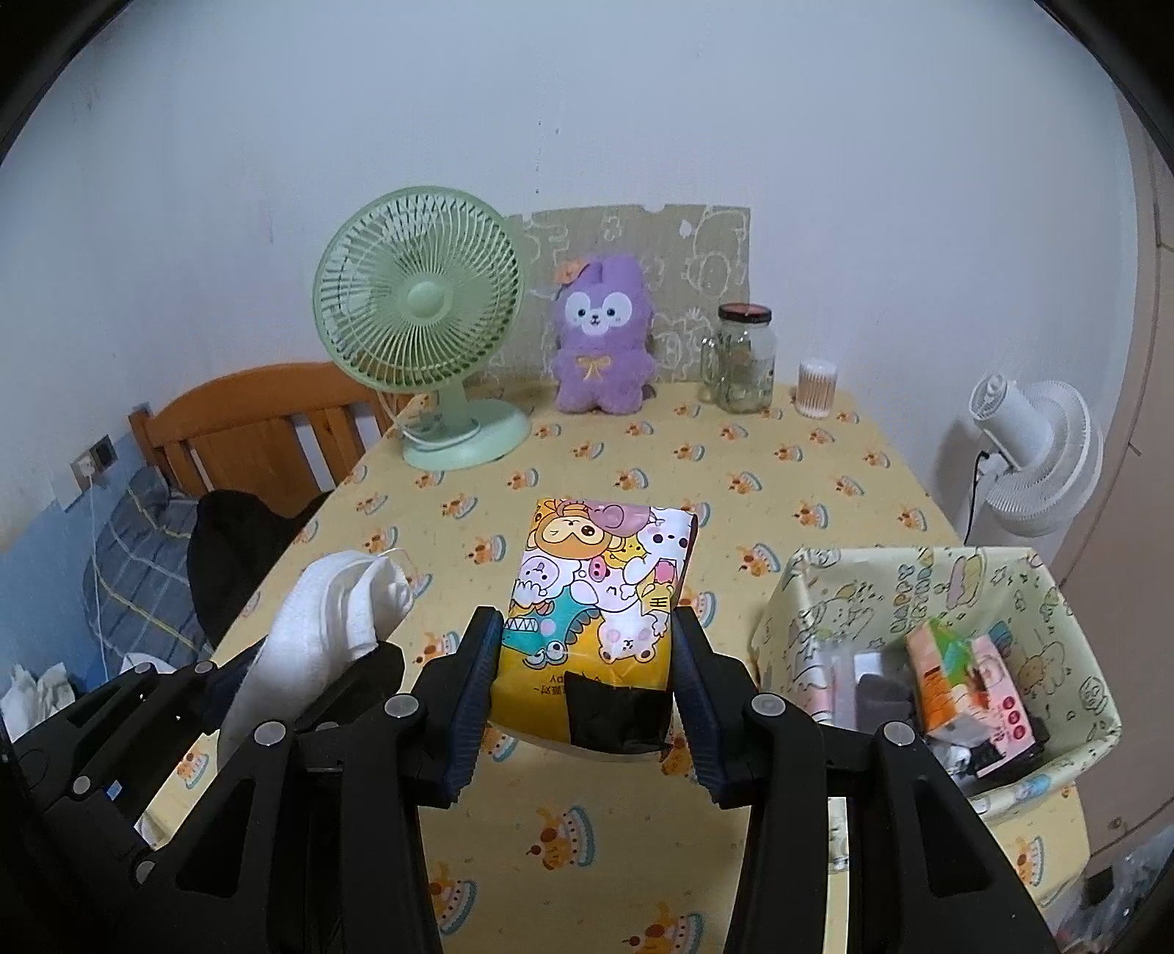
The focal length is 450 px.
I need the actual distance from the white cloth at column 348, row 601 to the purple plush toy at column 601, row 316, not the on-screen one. The real-world distance between the white cloth at column 348, row 601 and the purple plush toy at column 601, row 316 is approximately 52.6 cm.
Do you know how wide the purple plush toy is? The estimated width of the purple plush toy is 11.8 cm.
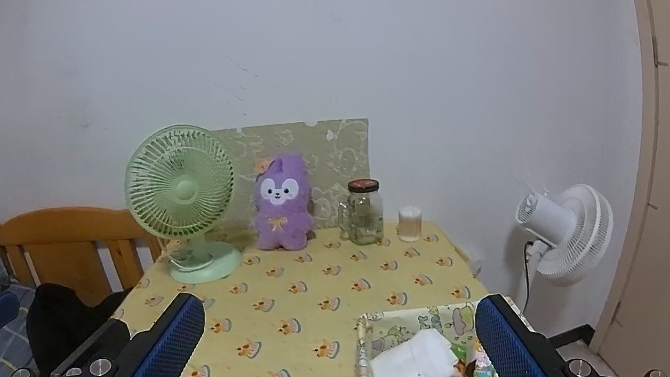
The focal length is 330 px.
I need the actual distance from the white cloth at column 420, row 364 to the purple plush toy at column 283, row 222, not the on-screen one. The real-world distance between the white cloth at column 420, row 364 and the purple plush toy at column 283, row 222 is approximately 50.0 cm.
